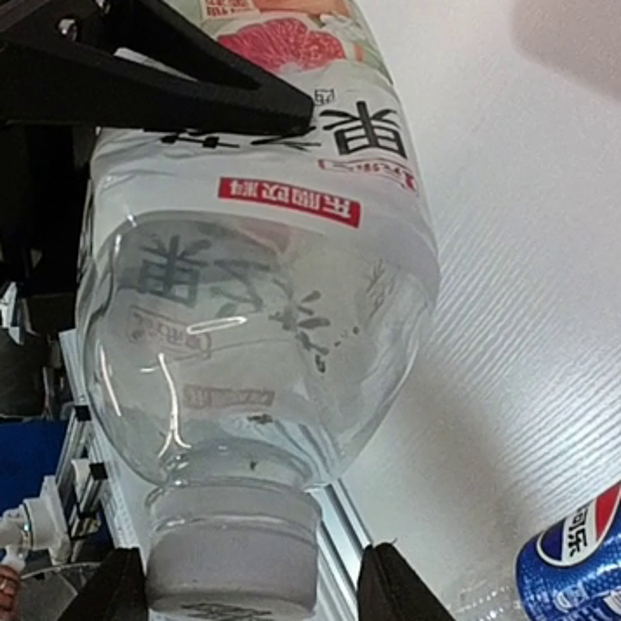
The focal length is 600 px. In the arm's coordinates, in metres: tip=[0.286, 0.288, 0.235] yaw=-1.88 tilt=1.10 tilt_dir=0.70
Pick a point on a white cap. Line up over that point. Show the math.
White cap: pixel (235, 550)
Spot straight below the gripper: (251, 577)
Gap right in the picture ≈ 0.003 m
Gap up in the picture ≈ 0.008 m
Picture right, in the arm's axes = (cos(yaw), sin(yaw)) = (cos(-1.88), sin(-1.88)) = (-0.304, -0.953)
Picture up, in the arm's axes = (-sin(yaw), cos(yaw)) = (0.953, -0.304)
Move = gap right × picture right + gap up × picture up = 0.003 × (-0.304, -0.953) + 0.008 × (0.953, -0.304) = (0.007, -0.005) m
Target = tip + move = (0.286, 0.288) + (0.007, -0.005) = (0.293, 0.283) m
Length of the move = √(0.007² + (-0.005)²) = 0.009 m
Already lined up (within 0.02 m)? 0.009 < 0.02, so yes
